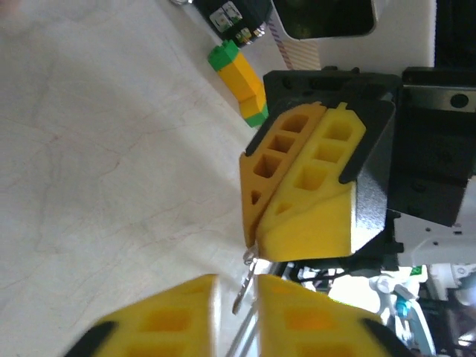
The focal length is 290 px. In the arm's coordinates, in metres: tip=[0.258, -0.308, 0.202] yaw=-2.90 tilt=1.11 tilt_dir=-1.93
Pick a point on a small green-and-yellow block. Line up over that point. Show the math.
Small green-and-yellow block: at (239, 74)
Spot straight below the gripper: (42, 293)
Offset right in the image ≈ 0.172 m
Offset up in the image ≈ 0.281 m
Image right, in the arm's axes = (cos(yaw), sin(yaw)) = (cos(-2.90), sin(-2.90)) = (-0.971, -0.239)
Image up, in the arm's axes = (-sin(yaw), cos(yaw)) = (0.239, -0.971)
Move = offset right × image right + offset up × image up = 0.172 × (-0.971, -0.239) + 0.281 × (0.239, -0.971) = (-0.100, -0.314) m
Target = tip + move = (0.258, -0.308) + (-0.100, -0.314) = (0.158, -0.622) m
Length of the move = √((-0.100)² + (-0.314)²) = 0.330 m
Lined up before the move (within 0.02 m)? 0.330 ≥ 0.02, so no
